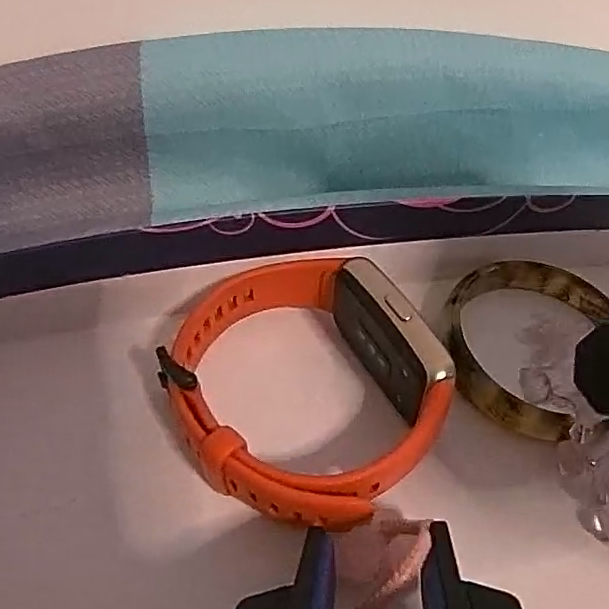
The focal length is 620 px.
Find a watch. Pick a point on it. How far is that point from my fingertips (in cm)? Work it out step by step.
Where the fingertips would meet: pixel (374, 547), depth ≈ 13.1 cm
Watch: pixel (400, 353), depth ≈ 14.3 cm
Forward = object depth - fingertip depth = 14.3 - 13.1 = 1.2 cm
Right of the fingertips ≈ 0.6 cm
Down from the fingertips ≈ -4.3 cm
Distance = √(forward² + right² + down²) = √(1.2² + 0.6² + (-4.3)²) = 4.5 cm
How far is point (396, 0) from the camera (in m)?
0.201
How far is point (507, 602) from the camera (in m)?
0.093
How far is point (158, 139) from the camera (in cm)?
19.5
